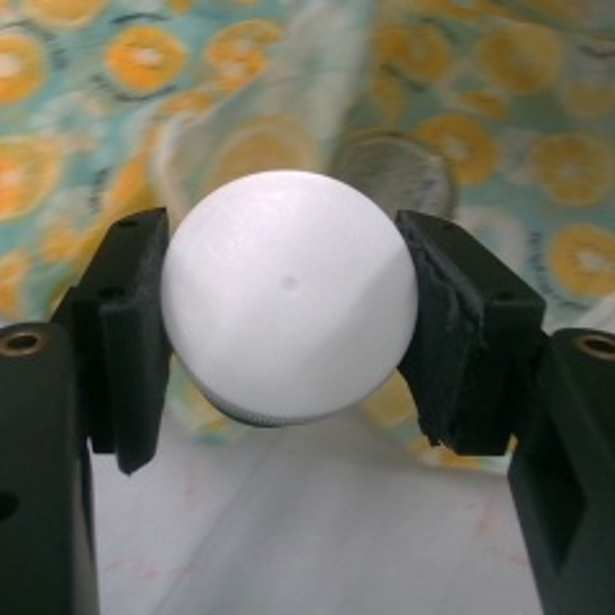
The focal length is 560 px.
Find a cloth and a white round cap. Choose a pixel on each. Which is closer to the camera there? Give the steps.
Cloth: at (78, 111), depth ≈ 30.3 cm
White round cap: at (285, 280), depth ≈ 9.8 cm
Depths: 9.8 < 30.3
Answer: white round cap
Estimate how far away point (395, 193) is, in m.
0.27
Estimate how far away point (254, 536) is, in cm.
23.1
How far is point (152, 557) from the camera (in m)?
0.23
